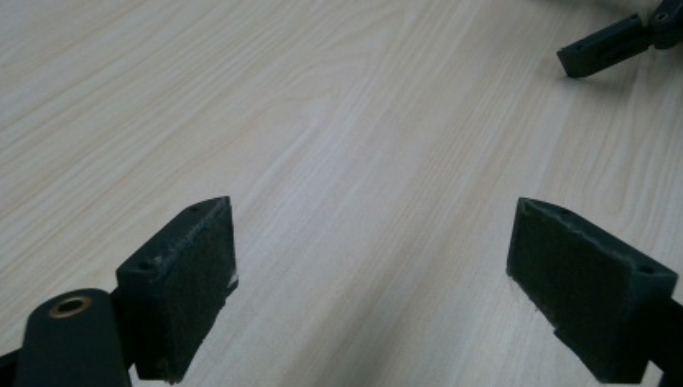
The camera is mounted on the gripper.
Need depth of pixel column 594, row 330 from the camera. 0.07 meters
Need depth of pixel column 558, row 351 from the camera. 0.15 meters
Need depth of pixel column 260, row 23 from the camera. 0.25 meters
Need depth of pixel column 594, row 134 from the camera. 0.21 meters
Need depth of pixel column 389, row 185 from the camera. 0.19 meters
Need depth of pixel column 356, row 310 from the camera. 0.15 meters
